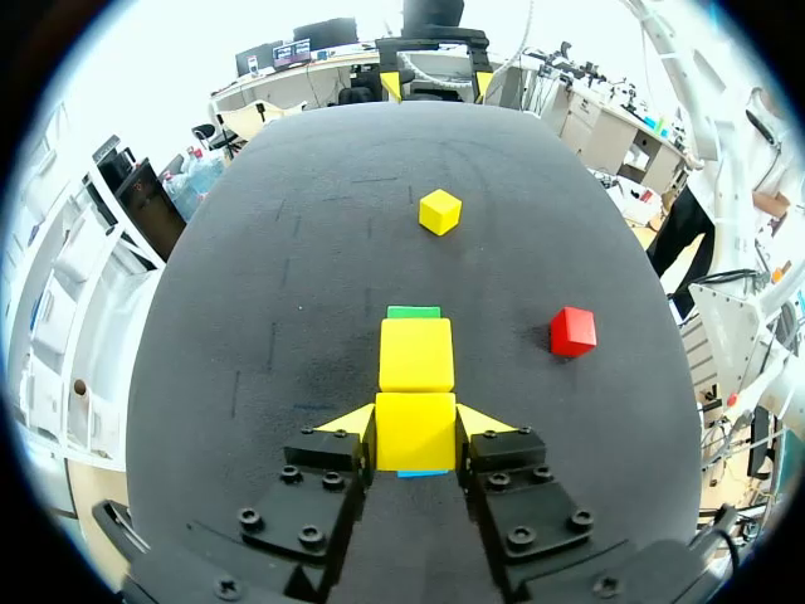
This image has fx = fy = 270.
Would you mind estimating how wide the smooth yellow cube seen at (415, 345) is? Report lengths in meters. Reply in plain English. The span of the smooth yellow cube seen at (415, 345) from edge to edge is 0.029 m.
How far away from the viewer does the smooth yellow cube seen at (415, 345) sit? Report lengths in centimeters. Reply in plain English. The smooth yellow cube seen at (415, 345) has a depth from the camera of 10.8 cm.
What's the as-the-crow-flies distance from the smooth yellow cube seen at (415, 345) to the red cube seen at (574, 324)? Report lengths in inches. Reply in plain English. The actual distance between the smooth yellow cube seen at (415, 345) and the red cube seen at (574, 324) is close to 5.8 in.
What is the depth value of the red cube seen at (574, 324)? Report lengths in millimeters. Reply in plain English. The range from the camera to the red cube seen at (574, 324) is 184 mm.
